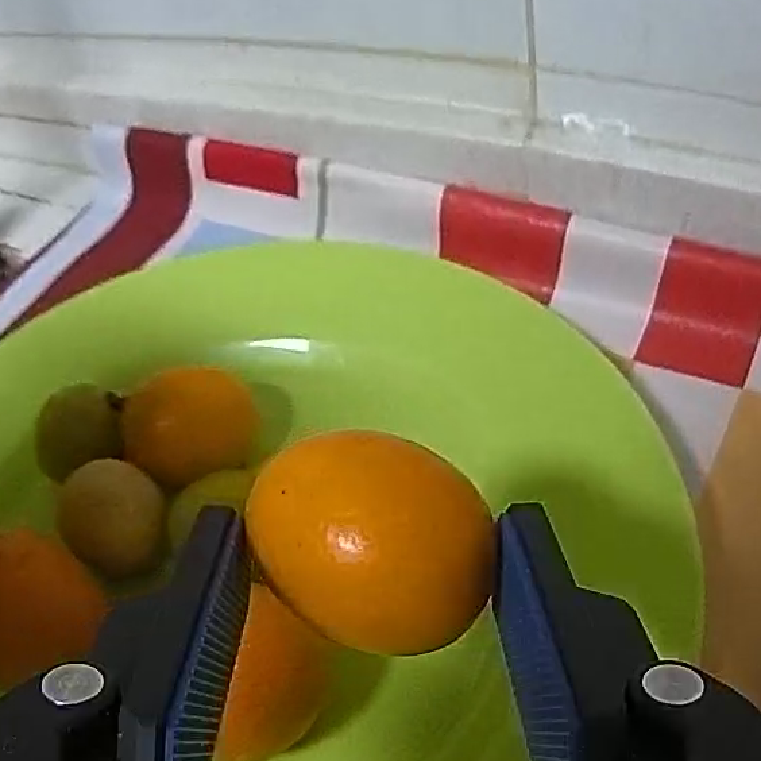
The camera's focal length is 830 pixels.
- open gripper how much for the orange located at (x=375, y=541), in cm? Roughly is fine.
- 4 cm.
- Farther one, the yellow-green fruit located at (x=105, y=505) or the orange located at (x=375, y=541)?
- The yellow-green fruit.
